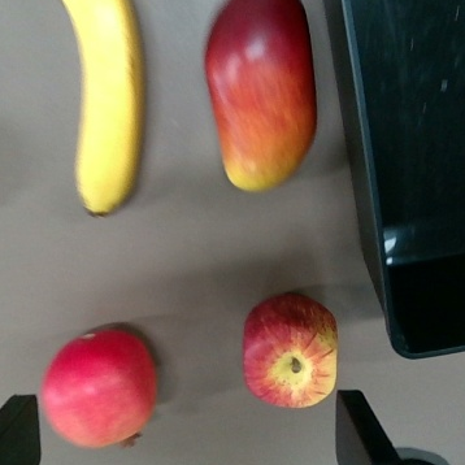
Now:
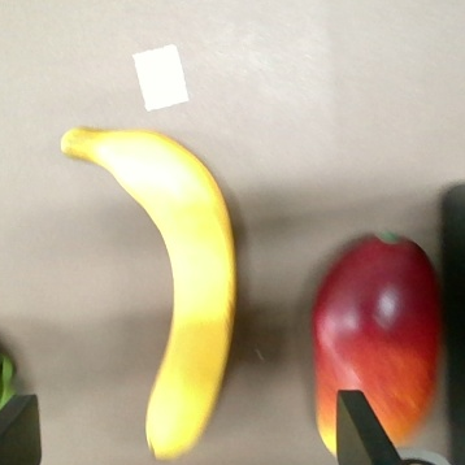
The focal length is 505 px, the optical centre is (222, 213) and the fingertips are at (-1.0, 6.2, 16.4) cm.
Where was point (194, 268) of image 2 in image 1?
[95, 27]
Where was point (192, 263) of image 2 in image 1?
[93, 22]
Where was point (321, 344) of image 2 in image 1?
[213, 84]
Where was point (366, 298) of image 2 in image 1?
[243, 28]
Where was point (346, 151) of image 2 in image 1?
out of view
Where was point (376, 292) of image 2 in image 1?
[251, 23]
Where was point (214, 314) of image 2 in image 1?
[117, 67]
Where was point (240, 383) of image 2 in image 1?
[162, 150]
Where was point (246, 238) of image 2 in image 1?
[147, 12]
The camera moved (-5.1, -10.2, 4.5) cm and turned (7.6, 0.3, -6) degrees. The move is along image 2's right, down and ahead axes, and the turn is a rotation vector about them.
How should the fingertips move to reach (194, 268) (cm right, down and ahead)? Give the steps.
In image 1: (95, 27)
Lens distortion: small
With the camera's turn undone = (95, 27) rotated by (-7.6, -0.3, 6) degrees = (113, 88)
Parallax in y = 88 - 268 = -180 px
Pixels from centre = 88 - 213 = -125 px
Depth = (focal length · move down - pixels from centre · move ahead) / parallax = (505 · (-10.2) - (-125) · 4.5) / (-180) = (-5151 - (-562.5)) / (-180) = -4588.5 / (-180) = 25.5 cm
Right of the camera = (x - centre x) · depth / focal length = (194 - 222) · 25.5 / 505 = -1.4 cm
Down from the camera = (y - centre y) · depth / focal length = (268 - 213) · 25.5 / 505 = 2.8 cm
Offset = (right, down, depth) - fingertips = (-1.4, 2.8, 25.5) - (-1.0, 6.2, 16.4) = (-0.4, -3.4, 9.1) cm
Would the fingertips close on that exact spot? no
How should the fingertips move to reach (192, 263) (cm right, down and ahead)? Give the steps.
In image 1: (93, 22)
Lens distortion: small
With the camera's turn undone = (93, 22) rotated by (-7.6, -0.3, 6) degrees = (112, 83)
Parallax in y = 83 - 263 = -180 px
Pixels from centre = 83 - 213 = -130 px
Depth = (focal length · move down - pixels from centre · move ahead) / parallax = (505 · (-10.2) - (-130) · 4.5) / (-180) = (-5151 - (-585)) / (-180) = -4566 / (-180) = 25.4 cm
Right of the camera = (x - centre x) · depth / focal length = (192 - 222) · 25.4 / 505 = -1.5 cm
Down from the camera = (y - centre y) · depth / focal length = (263 - 213) · 25.4 / 505 = 2.5 cm
Offset = (right, down, depth) - fingertips = (-1.5, 2.5, 25.4) - (-1.0, 6.2, 16.4) = (-0.5, -3.7, 9.0) cm
Would the fingertips close on that exact spot? no
